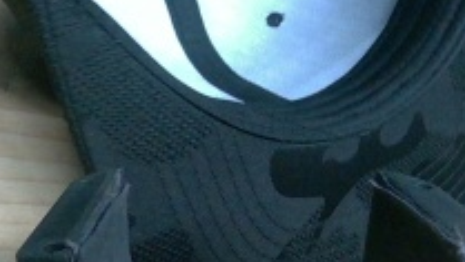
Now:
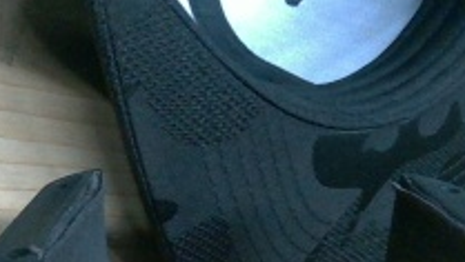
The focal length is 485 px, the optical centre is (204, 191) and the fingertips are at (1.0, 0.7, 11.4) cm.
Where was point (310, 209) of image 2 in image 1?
[271, 218]
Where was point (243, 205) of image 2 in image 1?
[202, 216]
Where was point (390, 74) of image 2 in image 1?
[356, 88]
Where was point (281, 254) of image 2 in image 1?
[244, 260]
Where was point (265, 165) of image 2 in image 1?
[222, 179]
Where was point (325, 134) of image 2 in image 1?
[282, 148]
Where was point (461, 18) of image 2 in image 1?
[423, 32]
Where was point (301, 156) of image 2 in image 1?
[258, 169]
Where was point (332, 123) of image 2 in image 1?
[289, 137]
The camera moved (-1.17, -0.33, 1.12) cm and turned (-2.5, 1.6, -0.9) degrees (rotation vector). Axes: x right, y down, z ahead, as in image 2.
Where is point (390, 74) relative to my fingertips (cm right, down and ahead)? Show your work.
Match in image 1: (356, 88)
Lens distortion: small
Corrected for the turn = (356, 88) rotated by (2.5, -1.6, 0.9) degrees = (344, 69)
Shift in x = 344 - 390 = -46 px
Pixels from centre = 344 - 204 = 140 px
Depth = (focal length · move right - pixels from centre · move ahead) / shift = (485 · (-1.17) - 140 · 1.12) / (-46) = (-567.45 - 156.8) / (-46) = -724.25 / (-46) = 15.7 cm
Right of the camera = (x - centre x) · depth / focal length = (390 - 204) · 15.7 / 485 = 6.0 cm
Down from the camera = (y - centre y) · depth / focal length = (74 - 191) · 15.7 / 485 = -3.8 cm
From the fingertips = (right, down, depth) - fingertips = (6.0, -3.8, 15.7) - (1.0, 0.7, 11.4) = (5.0, -4.5, 4.3) cm
Would the fingertips close on that exact spot? no
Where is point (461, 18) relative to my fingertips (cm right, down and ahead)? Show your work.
Match in image 1: (423, 32)
Lens distortion: small
Corrected for the turn = (423, 32) rotated by (2.5, -1.6, 0.9) degrees = (413, 14)
Shift in x = 413 - 461 = -48 px
Pixels from centre = 413 - 204 = 209 px
Depth = (focal length · move right - pixels from centre · move ahead) / shift = (485 · (-1.17) - 209 · 1.12) / (-48) = (-567.45 - 234.08) / (-48) = -801.53 / (-48) = 16.7 cm
Right of the camera = (x - centre x) · depth / focal length = (461 - 204) · 16.7 / 485 = 8.8 cm
Down from the camera = (y - centre y) · depth / focal length = (18 - 191) · 16.7 / 485 = -6.0 cm
From the fingertips = (right, down, depth) - fingertips = (8.8, -6.0, 16.7) - (1.0, 0.7, 11.4) = (7.8, -6.7, 5.3) cm
Would the fingertips close on that exact spot? no
